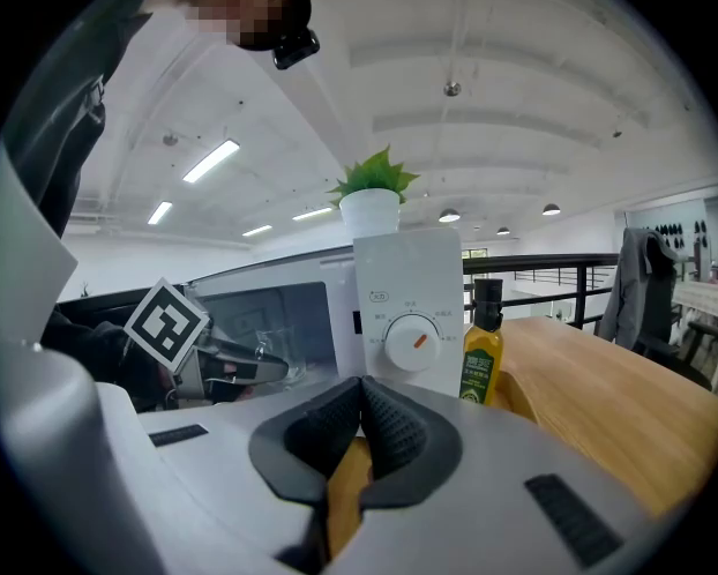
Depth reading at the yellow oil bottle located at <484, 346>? 0.17 m.
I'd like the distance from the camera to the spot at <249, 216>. 5.45 m.
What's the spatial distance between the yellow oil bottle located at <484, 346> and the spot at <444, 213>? 4.64 m.
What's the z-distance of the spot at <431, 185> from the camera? 4.59 m.
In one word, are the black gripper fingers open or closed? Closed
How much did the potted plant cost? I can't tell the plant's price from a photo.
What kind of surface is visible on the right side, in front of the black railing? A light wooden tabletop
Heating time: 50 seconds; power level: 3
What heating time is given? The heating time given is 50 seconds.
